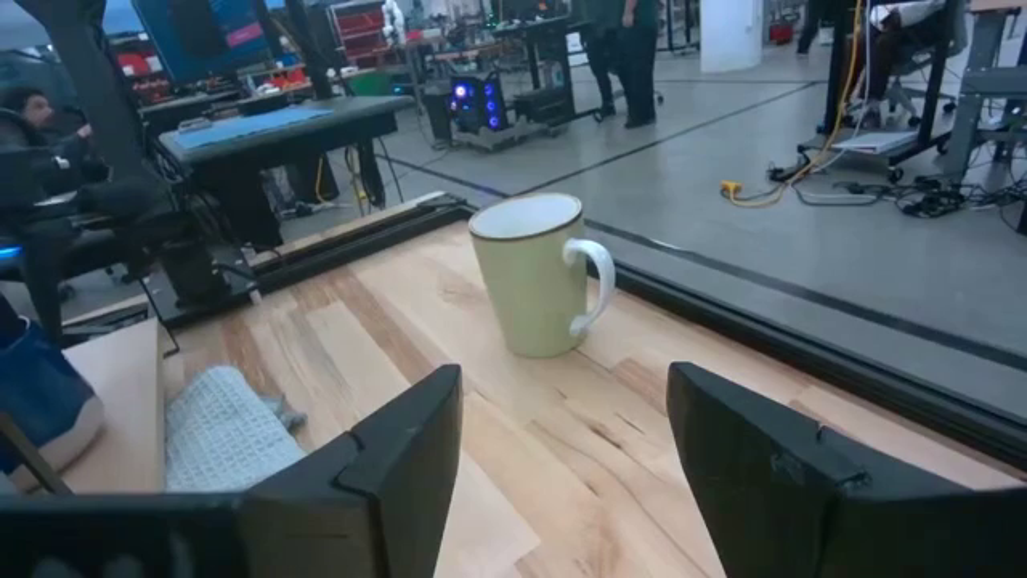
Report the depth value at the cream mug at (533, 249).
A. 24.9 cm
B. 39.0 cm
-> B
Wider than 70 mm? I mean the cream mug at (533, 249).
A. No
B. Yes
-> B
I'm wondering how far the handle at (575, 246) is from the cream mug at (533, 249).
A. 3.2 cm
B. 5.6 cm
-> A
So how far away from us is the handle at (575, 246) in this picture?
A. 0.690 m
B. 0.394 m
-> B
